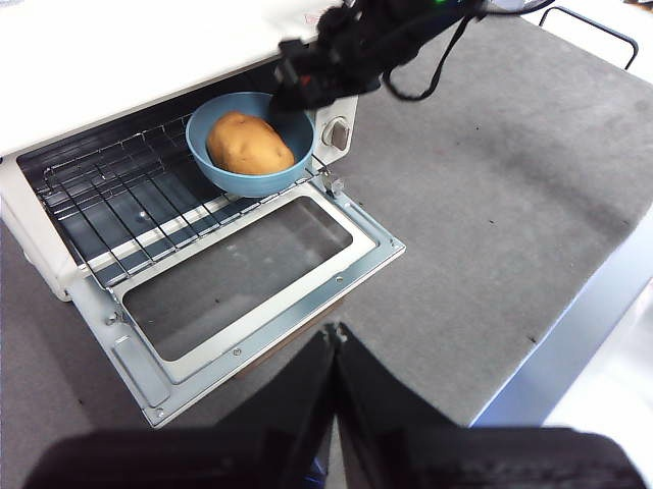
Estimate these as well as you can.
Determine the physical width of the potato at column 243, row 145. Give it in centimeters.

8.4 centimeters

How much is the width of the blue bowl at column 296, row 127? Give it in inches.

4.7 inches

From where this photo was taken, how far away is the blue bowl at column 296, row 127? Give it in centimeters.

47.9 centimeters

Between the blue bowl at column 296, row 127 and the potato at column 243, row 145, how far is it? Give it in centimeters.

7.0 centimeters

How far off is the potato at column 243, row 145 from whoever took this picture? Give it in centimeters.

43.3 centimeters

